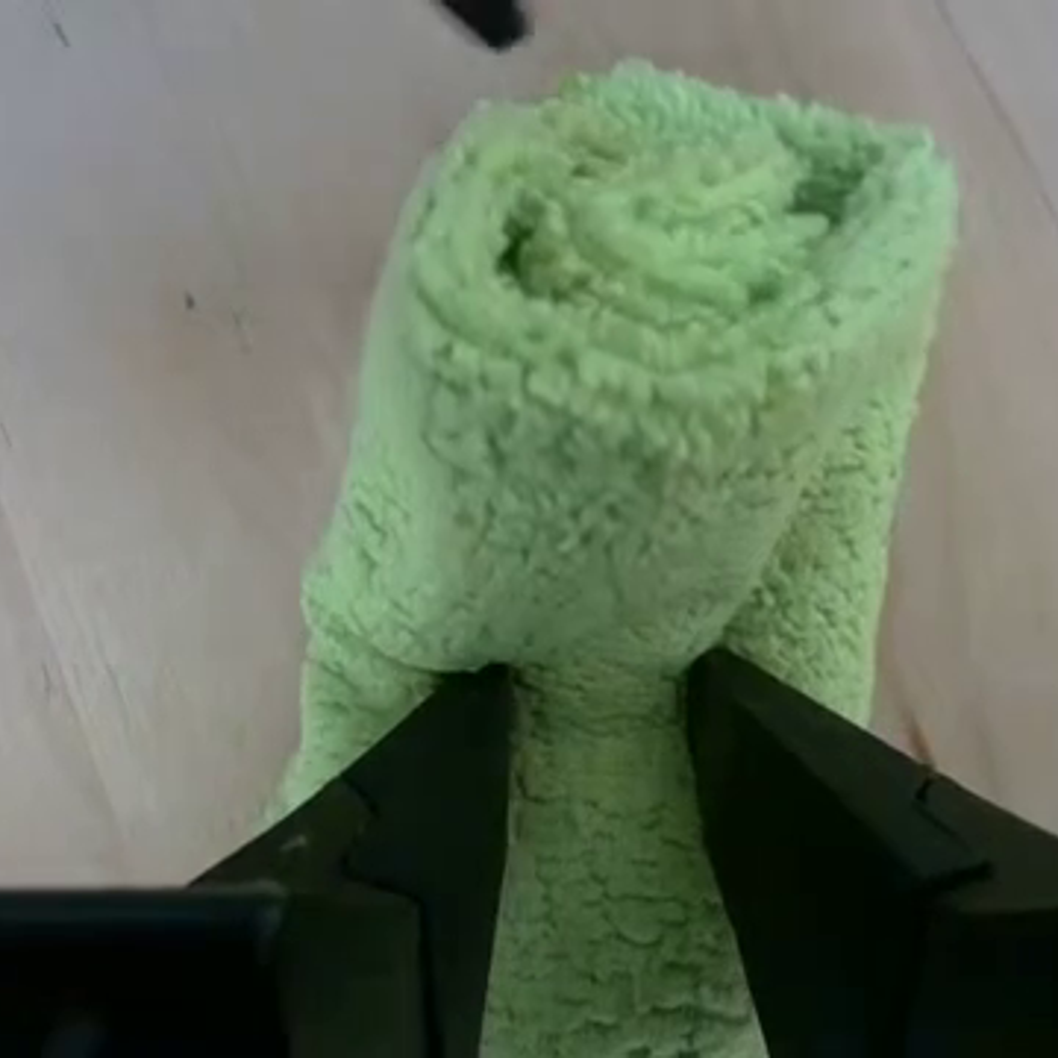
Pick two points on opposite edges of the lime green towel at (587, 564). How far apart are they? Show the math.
Actual size: about 5.9 cm
Opposite edges: (336, 506), (877, 633)
Size in pixels = sqrt((877 - 336)^2 + (633 - 506)^2) = 556 px
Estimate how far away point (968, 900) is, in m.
0.06
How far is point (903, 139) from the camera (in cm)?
9.3
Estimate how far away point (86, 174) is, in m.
0.12
